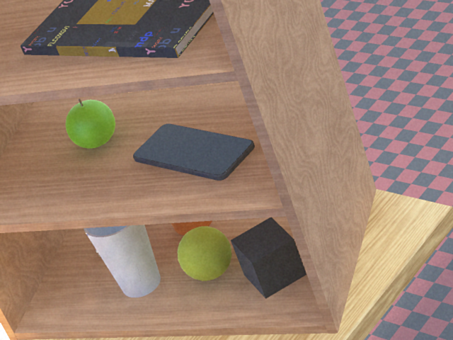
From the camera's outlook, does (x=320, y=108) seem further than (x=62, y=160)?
No

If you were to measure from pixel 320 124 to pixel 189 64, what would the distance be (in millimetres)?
224

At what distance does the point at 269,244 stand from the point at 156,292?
17.5cm

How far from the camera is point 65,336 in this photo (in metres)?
1.60

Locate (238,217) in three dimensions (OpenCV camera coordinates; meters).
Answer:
(0.013, 0.051, 1.386)

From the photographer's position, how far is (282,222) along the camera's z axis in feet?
5.36

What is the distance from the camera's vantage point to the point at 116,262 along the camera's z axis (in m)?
1.56

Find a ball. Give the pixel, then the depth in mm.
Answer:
(204,253), 1543 mm

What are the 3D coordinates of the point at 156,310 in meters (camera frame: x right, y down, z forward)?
(-0.086, 0.172, 1.571)

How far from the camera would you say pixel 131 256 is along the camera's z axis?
155.7 centimetres

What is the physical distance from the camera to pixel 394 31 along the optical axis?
315.1cm

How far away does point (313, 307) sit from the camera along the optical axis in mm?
1490

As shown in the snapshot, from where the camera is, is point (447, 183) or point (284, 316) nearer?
point (284, 316)

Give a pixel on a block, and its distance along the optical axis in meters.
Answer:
(268,257), 1.502 meters

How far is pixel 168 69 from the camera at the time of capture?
1300 millimetres

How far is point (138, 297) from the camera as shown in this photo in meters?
1.60

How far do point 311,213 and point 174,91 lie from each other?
30.0 cm

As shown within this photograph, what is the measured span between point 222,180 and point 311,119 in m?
0.12

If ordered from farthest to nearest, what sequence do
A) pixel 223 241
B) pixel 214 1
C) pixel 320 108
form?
pixel 223 241
pixel 320 108
pixel 214 1
